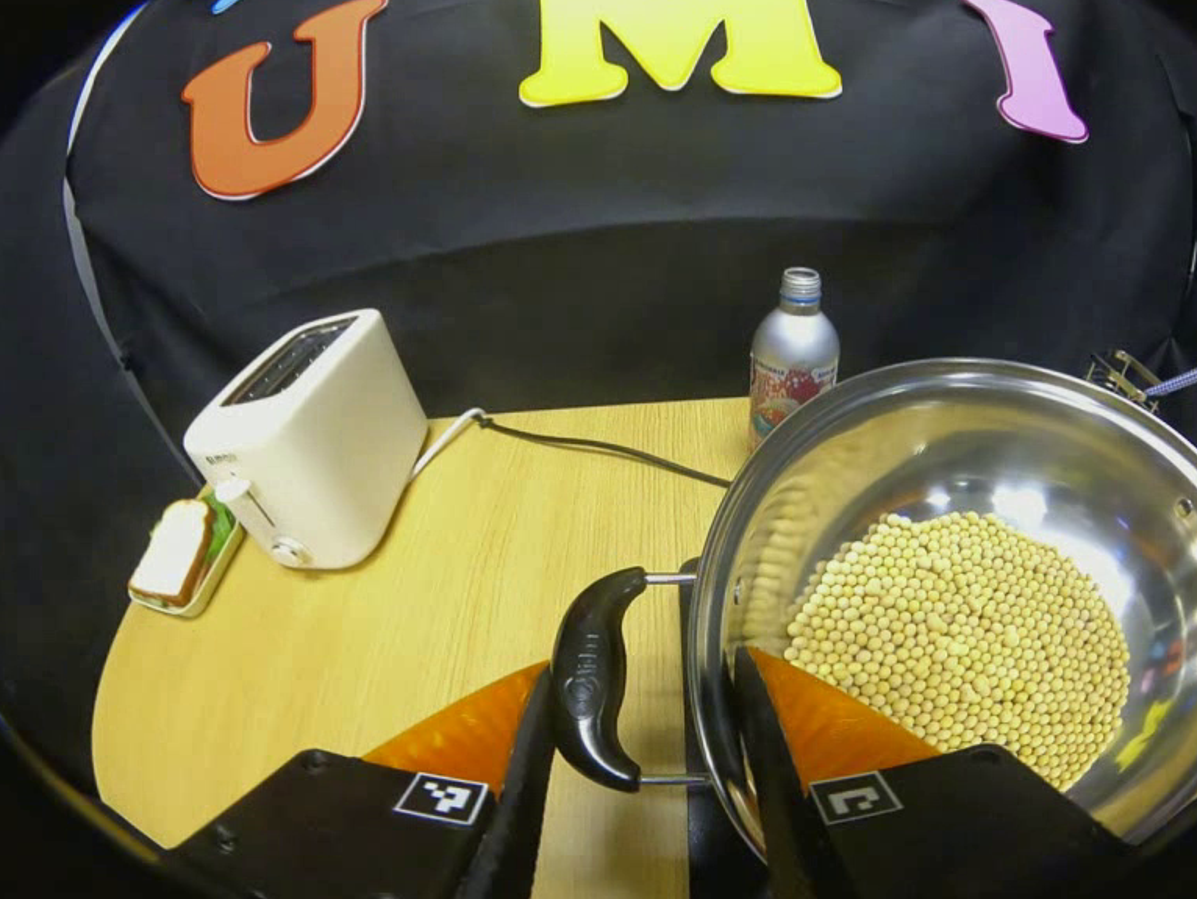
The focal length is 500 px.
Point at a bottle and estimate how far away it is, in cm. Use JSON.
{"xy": [794, 351], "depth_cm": 30.2}
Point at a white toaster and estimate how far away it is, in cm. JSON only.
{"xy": [316, 435], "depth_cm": 29.0}
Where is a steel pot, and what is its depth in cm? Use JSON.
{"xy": [1011, 449], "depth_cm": 20.9}
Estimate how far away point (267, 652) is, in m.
0.262
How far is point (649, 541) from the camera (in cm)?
35.3
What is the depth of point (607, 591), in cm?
15.1
